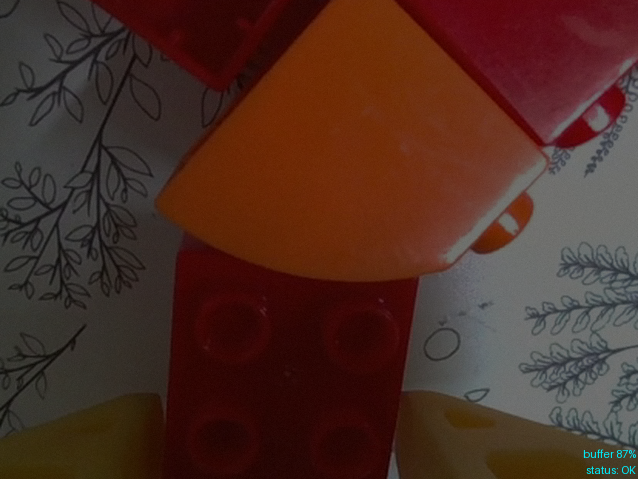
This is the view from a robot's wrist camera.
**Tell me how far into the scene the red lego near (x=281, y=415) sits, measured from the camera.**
82 mm

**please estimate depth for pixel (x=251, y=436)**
81 mm

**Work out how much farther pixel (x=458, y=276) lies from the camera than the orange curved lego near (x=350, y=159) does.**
40 mm

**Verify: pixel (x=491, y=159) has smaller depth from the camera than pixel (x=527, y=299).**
Yes

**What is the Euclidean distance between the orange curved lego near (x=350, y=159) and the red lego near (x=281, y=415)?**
39 mm

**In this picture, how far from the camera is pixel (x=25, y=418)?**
99 mm

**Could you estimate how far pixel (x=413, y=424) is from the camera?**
85 mm

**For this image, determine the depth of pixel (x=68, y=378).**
98 mm

